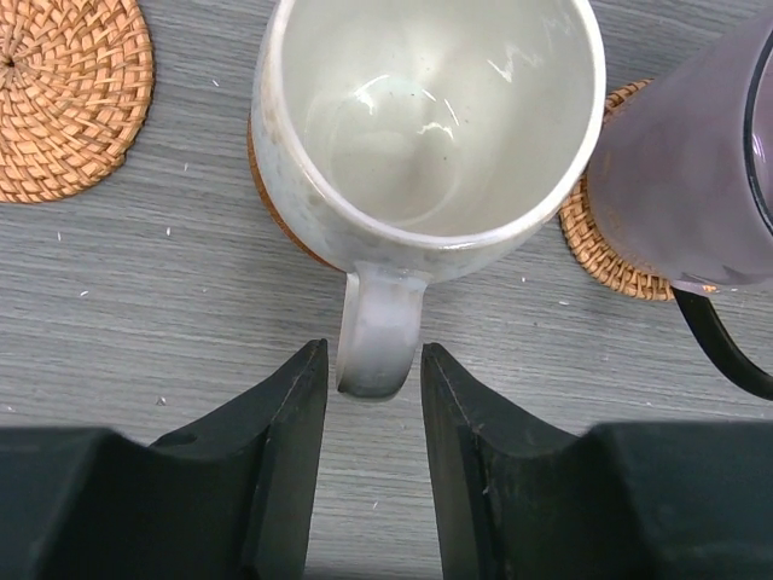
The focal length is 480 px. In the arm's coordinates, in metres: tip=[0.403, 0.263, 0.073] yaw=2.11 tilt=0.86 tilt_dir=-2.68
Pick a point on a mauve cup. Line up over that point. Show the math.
Mauve cup: pixel (680, 186)
Going straight down, the gripper lands at: (373, 352)
Offset right in the picture: about 0.091 m
Offset up in the picture: about 0.051 m
Picture right, in the arm's axes = (cos(yaw), sin(yaw)) = (cos(2.11), sin(2.11)) = (-0.513, 0.858)
Picture up, in the arm's axes = (-sin(yaw), cos(yaw)) = (-0.858, -0.513)
Move = offset right * picture right + offset up * picture up = 0.091 * (-0.513, 0.858) + 0.051 * (-0.858, -0.513) = (-0.090, 0.052) m
New position = tip + move = (0.403, 0.263) + (-0.090, 0.052) = (0.313, 0.315) m
Length of the move = sqrt((-0.090)^2 + 0.052^2) = 0.104 m
Lined up before the move (within 0.02 m)? 0.104 >= 0.02, so no
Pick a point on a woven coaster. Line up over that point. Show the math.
Woven coaster: pixel (76, 59)
Going straight down, the gripper lands at: (373, 352)
Offset right in the picture: about -0.110 m
Offset up in the picture: about 0.108 m
Picture right, in the arm's axes = (cos(yaw), sin(yaw)) = (cos(2.11), sin(2.11)) = (-0.513, 0.858)
Picture up, in the arm's axes = (-sin(yaw), cos(yaw)) = (-0.858, -0.513)
Move = offset right * picture right + offset up * picture up = -0.110 * (-0.513, 0.858) + 0.108 * (-0.858, -0.513) = (-0.036, -0.150) m
New position = tip + move = (0.403, 0.263) + (-0.036, -0.150) = (0.367, 0.113) m
Length of the move = sqrt((-0.036)^2 + (-0.150)^2) = 0.154 m
Lined up before the move (within 0.02 m)? 0.154 >= 0.02, so no
